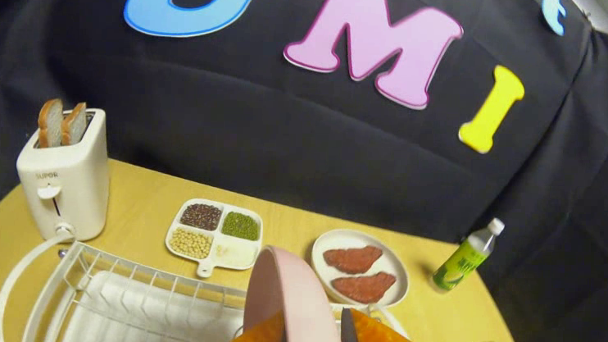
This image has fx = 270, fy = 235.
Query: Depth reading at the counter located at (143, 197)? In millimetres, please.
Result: 458
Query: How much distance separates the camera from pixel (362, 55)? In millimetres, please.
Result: 510
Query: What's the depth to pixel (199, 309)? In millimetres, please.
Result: 282
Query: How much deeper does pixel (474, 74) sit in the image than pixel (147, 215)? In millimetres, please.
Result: 131
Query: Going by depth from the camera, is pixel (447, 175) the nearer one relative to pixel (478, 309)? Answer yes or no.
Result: no
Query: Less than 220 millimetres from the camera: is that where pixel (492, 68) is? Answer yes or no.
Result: no
